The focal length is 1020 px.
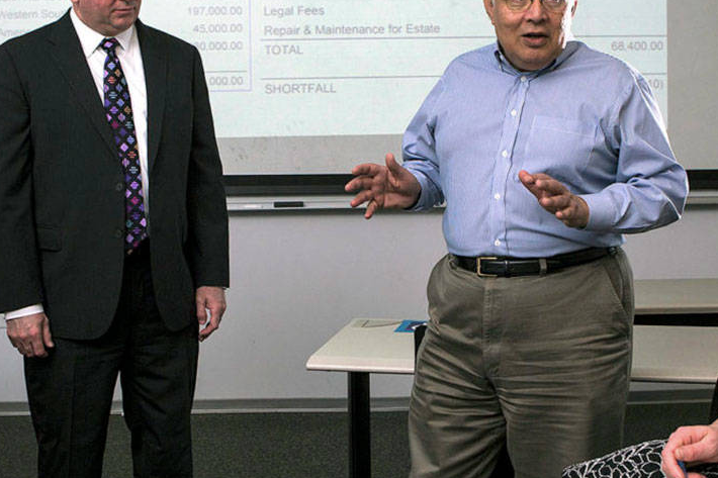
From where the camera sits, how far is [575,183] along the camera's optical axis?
2.10 meters

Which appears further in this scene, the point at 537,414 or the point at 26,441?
the point at 26,441

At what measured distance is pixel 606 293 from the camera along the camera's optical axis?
6.77 ft

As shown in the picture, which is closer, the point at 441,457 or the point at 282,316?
the point at 441,457

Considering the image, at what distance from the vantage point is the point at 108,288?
232cm

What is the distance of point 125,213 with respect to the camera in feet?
7.69

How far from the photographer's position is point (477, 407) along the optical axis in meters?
2.13

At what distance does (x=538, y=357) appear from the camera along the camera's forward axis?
2042 millimetres

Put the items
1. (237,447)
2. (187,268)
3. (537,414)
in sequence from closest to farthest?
1. (537,414)
2. (187,268)
3. (237,447)

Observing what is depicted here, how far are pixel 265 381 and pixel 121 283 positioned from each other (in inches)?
87.1

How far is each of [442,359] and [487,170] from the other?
0.41m

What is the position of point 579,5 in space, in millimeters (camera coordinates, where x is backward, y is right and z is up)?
(-4235, 920, 975)

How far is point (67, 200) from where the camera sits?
2.33 metres

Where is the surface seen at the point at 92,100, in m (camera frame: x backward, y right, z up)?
(-2.35, -0.62, 0.32)

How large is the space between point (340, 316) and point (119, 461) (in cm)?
115

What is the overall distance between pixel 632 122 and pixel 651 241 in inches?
101

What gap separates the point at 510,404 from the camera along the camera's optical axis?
2075mm

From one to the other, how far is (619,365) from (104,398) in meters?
1.17

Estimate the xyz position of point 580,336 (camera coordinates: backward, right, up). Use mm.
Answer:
(-2041, 440, -192)

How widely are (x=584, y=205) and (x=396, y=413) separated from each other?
8.95ft

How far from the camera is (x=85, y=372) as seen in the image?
235 centimetres

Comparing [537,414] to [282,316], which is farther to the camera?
[282,316]

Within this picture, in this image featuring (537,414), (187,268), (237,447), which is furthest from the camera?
(237,447)
